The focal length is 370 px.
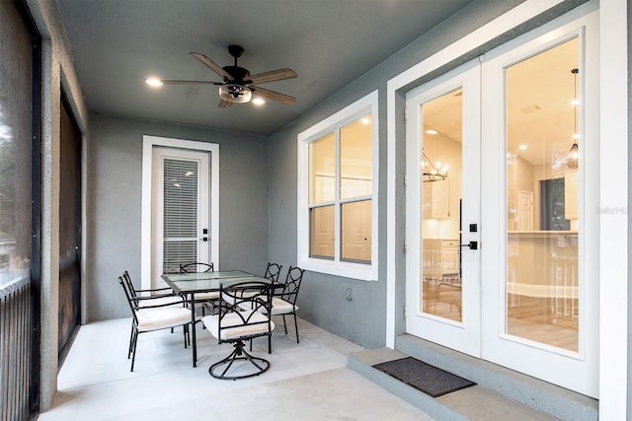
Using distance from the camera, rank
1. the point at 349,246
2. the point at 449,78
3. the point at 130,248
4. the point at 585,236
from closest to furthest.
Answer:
the point at 585,236
the point at 449,78
the point at 349,246
the point at 130,248

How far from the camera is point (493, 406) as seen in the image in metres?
2.22

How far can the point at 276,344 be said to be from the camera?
12.5 feet

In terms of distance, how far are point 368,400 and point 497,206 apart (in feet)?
5.36

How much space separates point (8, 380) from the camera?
1.93 meters

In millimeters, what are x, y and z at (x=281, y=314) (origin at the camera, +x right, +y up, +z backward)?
(-346, -1054, -3732)

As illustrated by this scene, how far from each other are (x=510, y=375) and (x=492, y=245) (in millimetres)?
841

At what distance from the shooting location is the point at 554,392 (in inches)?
82.7

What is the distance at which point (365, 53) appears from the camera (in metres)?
3.38

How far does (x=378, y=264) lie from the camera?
3555 millimetres

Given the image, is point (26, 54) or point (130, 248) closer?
point (26, 54)

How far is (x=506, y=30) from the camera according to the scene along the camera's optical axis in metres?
2.41

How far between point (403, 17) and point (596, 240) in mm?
2024

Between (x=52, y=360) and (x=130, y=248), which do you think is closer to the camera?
(x=52, y=360)

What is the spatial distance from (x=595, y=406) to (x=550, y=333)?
1.47 feet

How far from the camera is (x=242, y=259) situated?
5.94 metres

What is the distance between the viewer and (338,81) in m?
4.01

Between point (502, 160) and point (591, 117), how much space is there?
0.58 meters

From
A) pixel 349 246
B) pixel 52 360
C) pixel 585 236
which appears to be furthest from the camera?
pixel 349 246

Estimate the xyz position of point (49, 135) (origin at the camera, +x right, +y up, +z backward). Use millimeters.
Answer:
(-1773, 500, -2447)

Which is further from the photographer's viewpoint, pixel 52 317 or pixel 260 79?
pixel 260 79

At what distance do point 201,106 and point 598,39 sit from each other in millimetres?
4115

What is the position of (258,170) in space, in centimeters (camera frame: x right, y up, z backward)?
(-97, 68, -616)
